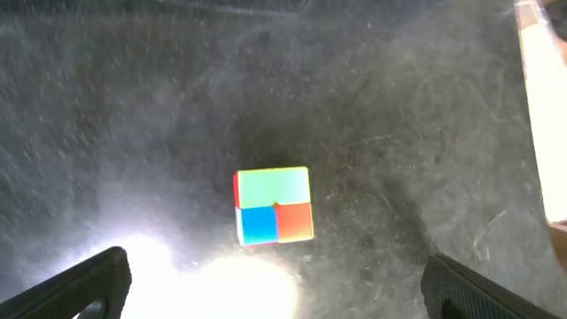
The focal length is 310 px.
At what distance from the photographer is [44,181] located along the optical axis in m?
0.226

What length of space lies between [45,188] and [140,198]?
0.225 feet

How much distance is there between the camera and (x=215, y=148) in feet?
0.826

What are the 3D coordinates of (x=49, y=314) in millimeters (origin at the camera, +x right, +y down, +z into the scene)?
(-49, 32, 63)

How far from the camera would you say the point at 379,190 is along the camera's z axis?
0.273m

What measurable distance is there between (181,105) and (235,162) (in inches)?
2.54

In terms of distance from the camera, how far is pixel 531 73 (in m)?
0.316

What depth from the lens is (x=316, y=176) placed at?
10.40 inches

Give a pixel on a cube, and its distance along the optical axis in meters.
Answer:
[275, 206], 0.210 meters

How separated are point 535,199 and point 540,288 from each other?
8.2 centimetres

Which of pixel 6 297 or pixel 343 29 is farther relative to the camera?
pixel 343 29

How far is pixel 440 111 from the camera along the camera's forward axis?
292 mm

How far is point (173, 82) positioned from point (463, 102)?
0.876 ft

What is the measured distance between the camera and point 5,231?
21.8 centimetres

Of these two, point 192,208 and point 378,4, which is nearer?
point 192,208

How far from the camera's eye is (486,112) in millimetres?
301

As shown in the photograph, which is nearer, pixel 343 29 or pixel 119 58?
pixel 119 58

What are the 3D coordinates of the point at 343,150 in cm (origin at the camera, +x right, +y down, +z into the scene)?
(5.2, -0.8, 27.1)
